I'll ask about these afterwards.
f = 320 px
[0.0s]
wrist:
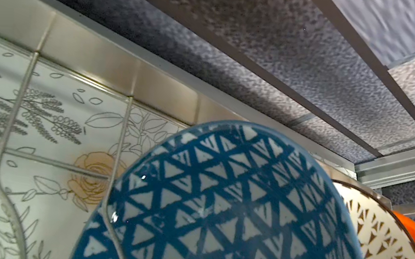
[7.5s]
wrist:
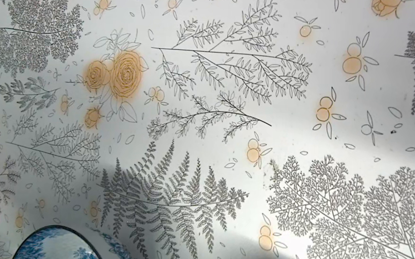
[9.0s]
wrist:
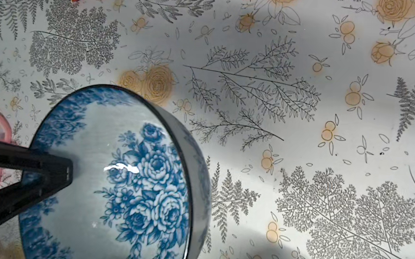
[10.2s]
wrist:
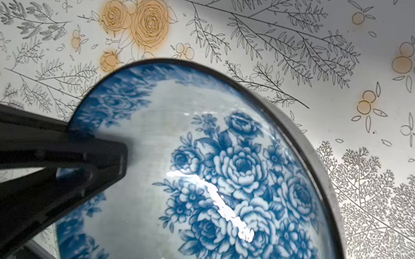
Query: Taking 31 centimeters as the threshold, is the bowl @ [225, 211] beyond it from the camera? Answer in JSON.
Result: {"answer": false}
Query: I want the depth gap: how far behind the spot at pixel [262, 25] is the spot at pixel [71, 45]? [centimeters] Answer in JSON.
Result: {"answer_cm": 10.9}
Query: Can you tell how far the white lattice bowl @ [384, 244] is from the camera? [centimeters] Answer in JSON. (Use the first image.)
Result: {"answer_cm": 15.7}
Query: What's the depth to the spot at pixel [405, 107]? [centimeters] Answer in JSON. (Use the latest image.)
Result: {"answer_cm": 19.0}
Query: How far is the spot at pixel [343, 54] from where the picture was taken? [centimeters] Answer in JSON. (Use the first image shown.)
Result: {"answer_cm": 25.3}
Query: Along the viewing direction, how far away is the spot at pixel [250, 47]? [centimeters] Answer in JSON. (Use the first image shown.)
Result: {"answer_cm": 25.6}
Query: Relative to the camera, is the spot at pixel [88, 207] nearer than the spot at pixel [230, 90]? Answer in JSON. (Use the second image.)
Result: {"answer": false}
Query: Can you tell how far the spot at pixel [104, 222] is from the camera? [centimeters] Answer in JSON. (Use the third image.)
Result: {"answer_cm": 22.2}
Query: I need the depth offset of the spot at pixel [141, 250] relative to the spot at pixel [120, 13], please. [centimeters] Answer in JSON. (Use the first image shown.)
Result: {"answer_cm": -8.3}
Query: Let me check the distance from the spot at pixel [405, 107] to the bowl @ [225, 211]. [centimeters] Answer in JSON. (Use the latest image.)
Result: {"answer_cm": 14.0}
